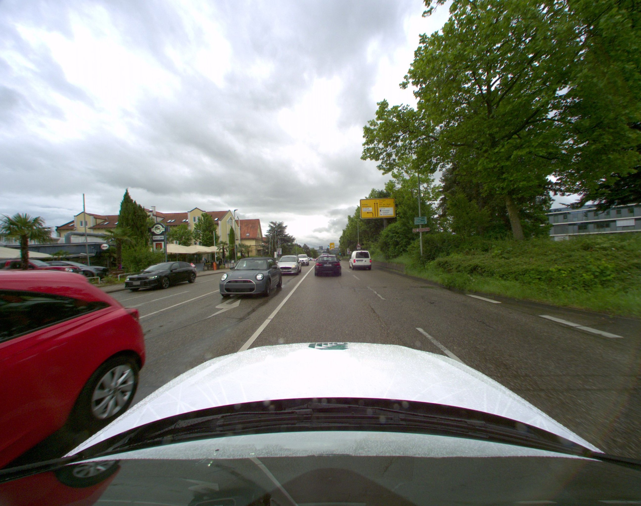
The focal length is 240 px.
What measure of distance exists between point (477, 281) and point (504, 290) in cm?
131

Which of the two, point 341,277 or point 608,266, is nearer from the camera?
point 608,266

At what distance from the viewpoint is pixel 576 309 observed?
5.76m

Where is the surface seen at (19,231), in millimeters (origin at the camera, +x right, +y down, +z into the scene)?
(-14578, -955, 11454)

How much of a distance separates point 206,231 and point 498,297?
53.4 m

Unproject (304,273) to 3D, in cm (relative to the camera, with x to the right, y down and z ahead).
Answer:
(-159, 162, 1822)

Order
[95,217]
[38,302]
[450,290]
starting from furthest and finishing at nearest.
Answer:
[95,217], [450,290], [38,302]

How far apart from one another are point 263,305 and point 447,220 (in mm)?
13194

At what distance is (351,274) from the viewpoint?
1676 centimetres

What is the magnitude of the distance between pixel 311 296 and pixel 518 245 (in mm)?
8766

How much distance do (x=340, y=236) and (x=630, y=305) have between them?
244ft

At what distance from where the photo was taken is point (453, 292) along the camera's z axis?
8.66 metres

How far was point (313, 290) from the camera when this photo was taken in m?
9.66

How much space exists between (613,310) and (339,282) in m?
9.03

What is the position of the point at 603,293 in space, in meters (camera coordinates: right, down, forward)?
(6.35, 0.95, 5.46)

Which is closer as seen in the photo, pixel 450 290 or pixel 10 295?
pixel 10 295

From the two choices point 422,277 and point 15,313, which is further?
point 422,277

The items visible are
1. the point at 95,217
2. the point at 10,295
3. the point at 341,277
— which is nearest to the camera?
the point at 10,295

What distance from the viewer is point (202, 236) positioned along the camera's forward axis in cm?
5238

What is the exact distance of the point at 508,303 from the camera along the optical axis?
23.1ft

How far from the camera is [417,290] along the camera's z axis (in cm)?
929

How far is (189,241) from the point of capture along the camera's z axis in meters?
52.2

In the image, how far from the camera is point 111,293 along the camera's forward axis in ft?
7.68
